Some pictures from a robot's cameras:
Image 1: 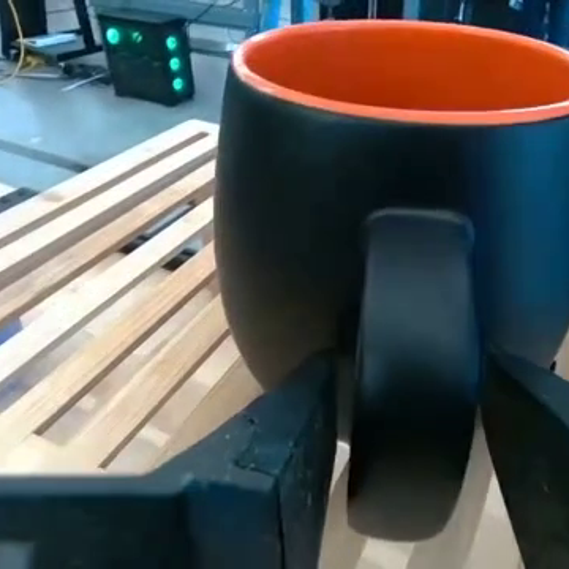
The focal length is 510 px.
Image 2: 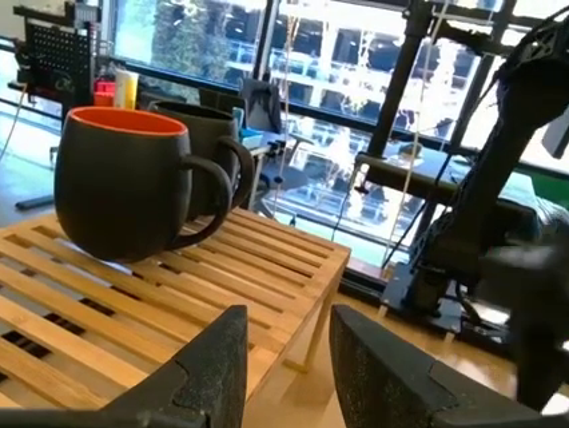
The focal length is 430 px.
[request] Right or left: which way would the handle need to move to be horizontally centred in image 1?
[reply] left
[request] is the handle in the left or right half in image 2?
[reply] left
